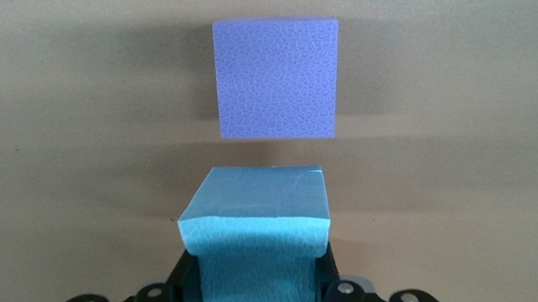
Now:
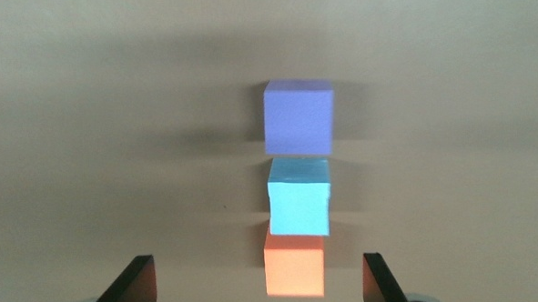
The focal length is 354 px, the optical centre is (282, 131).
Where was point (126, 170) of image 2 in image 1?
[15, 163]
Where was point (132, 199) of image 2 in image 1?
[30, 207]
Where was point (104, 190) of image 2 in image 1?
out of view
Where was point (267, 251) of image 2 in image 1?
hidden
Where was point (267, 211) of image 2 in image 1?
hidden
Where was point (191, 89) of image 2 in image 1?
[103, 32]
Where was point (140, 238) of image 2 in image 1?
[50, 263]
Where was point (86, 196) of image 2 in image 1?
out of view
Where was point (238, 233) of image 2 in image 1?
hidden
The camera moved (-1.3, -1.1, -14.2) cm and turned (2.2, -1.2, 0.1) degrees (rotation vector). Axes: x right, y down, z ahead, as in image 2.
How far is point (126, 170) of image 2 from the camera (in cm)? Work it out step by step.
In image 1: (15, 163)
Lens distortion: small
With the camera's turn undone = (15, 163) rotated by (-2.2, 1.2, -0.1) degrees = (25, 177)
Shift in x = 25 - 126 = -101 px
Pixels from centre = 25 - 282 = -257 px
Depth = (focal length * move right - pixels from centre * move ahead) / shift = (354 * (-1.3) - (-257) * (-14.2)) / (-101) = (-460.2 - 3649.4) / (-101) = -4109.6 / (-101) = 40.7 cm
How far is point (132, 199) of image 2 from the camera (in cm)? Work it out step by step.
In image 1: (30, 207)
Lens distortion: small
With the camera's turn undone = (30, 207) rotated by (-2.2, 1.2, -0.1) degrees = (39, 221)
Shift in x = 39 - 132 = -93 px
Pixels from centre = 39 - 282 = -243 px
Depth = (focal length * move right - pixels from centre * move ahead) / shift = (354 * (-1.3) - (-243) * (-14.2)) / (-93) = (-460.2 - 3450.6) / (-93) = -3910.8 / (-93) = 42.1 cm
